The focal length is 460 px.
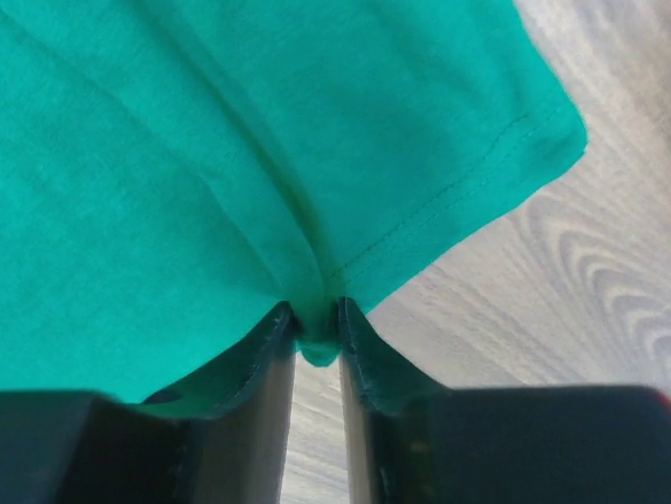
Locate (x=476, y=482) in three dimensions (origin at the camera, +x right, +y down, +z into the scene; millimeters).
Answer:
(11, 17, 34)

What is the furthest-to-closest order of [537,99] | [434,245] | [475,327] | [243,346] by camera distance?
[475,327], [434,245], [537,99], [243,346]

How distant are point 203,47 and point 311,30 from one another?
0.027 meters

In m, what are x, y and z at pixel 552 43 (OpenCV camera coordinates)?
(0.060, -0.058, 0.124)

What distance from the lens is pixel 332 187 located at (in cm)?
13.7

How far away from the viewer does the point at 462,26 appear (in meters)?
0.114

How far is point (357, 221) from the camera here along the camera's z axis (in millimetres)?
145

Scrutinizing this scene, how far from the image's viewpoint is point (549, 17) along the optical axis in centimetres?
12.0

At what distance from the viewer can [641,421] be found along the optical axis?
0.032 m

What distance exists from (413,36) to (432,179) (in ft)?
0.142

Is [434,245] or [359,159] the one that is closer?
[359,159]

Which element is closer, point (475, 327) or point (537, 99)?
point (537, 99)

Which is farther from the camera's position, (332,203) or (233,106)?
(332,203)

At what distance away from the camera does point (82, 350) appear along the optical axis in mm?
161

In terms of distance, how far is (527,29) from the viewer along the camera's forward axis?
0.121 meters

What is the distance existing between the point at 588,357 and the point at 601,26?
148 mm

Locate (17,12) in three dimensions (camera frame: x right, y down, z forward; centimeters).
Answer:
(-7.0, -5.3, 9.8)

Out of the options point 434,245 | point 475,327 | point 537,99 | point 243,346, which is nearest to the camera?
point 243,346

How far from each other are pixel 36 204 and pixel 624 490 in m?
0.145

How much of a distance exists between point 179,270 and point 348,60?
83 mm

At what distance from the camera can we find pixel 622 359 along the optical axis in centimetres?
21.6

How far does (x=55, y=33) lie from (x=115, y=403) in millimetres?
97

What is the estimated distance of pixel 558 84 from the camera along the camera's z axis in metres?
0.129
